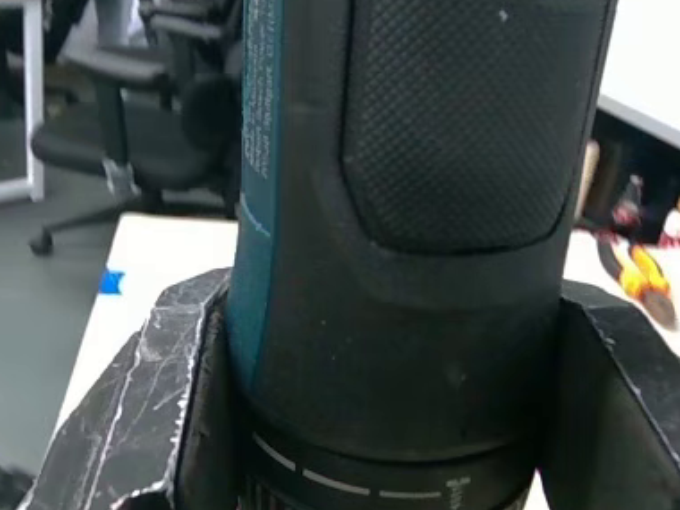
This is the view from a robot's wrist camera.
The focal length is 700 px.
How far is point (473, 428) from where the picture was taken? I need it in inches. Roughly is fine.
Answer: The depth is 3 in.
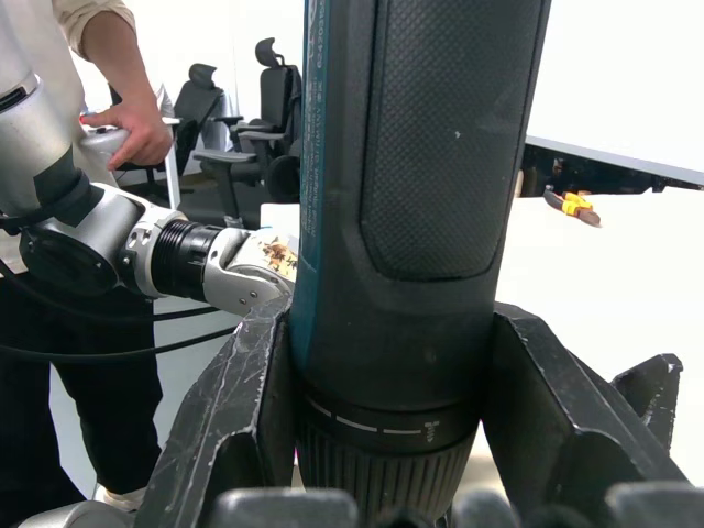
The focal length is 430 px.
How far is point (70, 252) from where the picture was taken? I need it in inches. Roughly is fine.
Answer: The depth is 10 in.
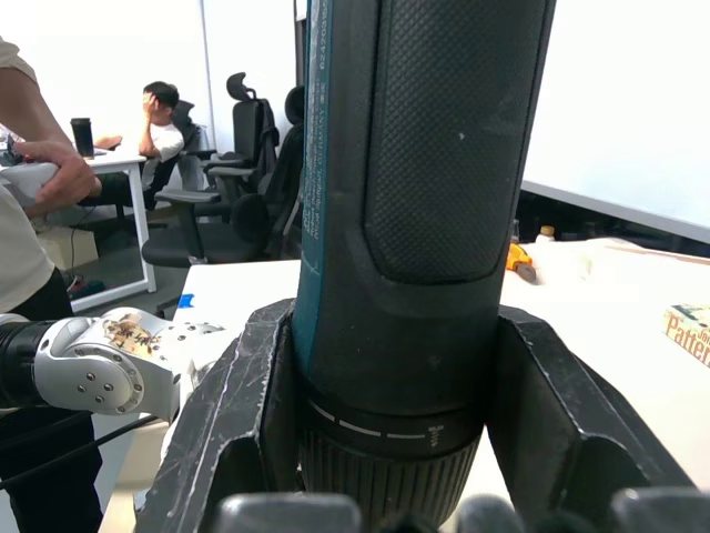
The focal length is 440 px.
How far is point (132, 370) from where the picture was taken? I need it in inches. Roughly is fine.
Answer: The depth is 10 in.
